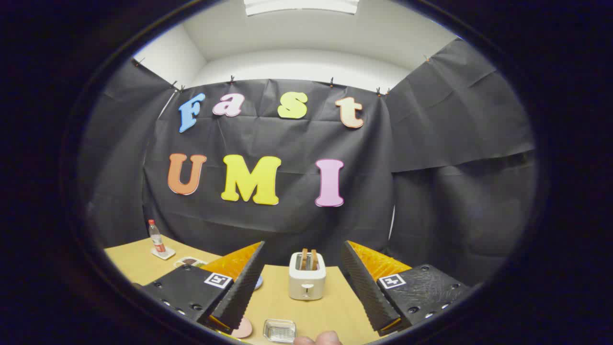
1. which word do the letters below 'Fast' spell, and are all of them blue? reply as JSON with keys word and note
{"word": "UMI", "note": "they aren't all blue: the U is orange, the M is yellow and the I is pink"}
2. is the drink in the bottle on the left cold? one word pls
Unknown
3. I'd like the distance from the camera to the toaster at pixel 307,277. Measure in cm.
35.8 cm
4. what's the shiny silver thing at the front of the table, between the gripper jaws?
It looks like a small foil tray.
